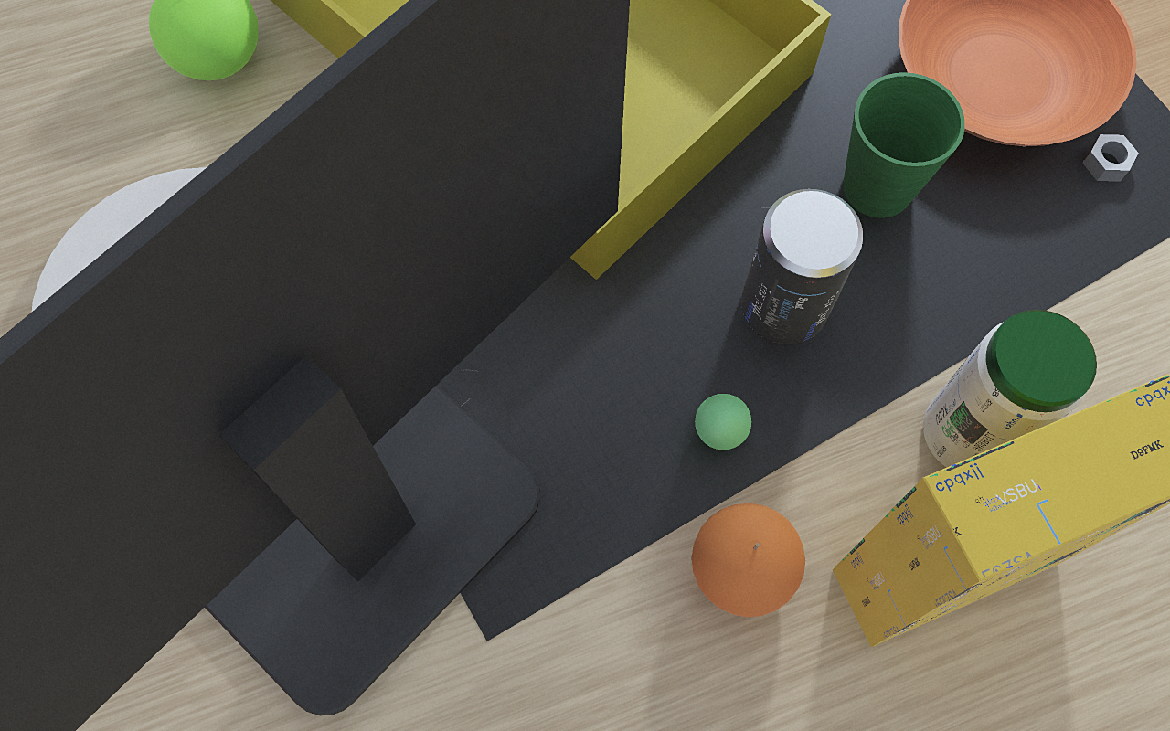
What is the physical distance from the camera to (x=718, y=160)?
36.21 inches

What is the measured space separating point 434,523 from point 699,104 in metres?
0.400

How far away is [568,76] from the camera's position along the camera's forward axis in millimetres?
583

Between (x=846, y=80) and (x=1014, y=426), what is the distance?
35.9 cm

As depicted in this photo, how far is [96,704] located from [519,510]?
292 millimetres

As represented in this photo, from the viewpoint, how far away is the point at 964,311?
0.878m

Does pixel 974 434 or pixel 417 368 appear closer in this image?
pixel 417 368

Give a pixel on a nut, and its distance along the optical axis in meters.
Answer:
[1114,149], 0.922 meters

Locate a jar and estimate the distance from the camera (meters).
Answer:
(1011, 386), 0.696 meters

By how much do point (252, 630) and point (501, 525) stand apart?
18.0cm

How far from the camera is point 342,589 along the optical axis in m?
0.790

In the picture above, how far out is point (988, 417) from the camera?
0.733 metres

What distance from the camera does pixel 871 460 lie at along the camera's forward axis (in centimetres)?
83.5

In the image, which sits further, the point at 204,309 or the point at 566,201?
the point at 566,201

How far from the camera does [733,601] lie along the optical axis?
748mm

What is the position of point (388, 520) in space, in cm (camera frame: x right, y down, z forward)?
(-12.7, 10.0, 75.1)

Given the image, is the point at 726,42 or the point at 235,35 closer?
the point at 235,35

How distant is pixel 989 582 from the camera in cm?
62.6

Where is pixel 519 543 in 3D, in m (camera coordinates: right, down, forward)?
(-0.046, 0.124, 0.812)
